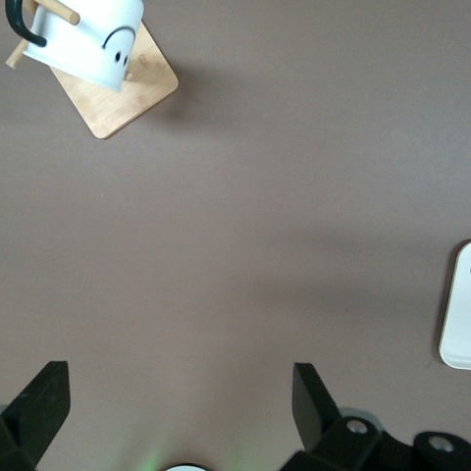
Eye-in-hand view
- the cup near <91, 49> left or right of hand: left
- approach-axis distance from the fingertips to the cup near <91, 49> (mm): 174
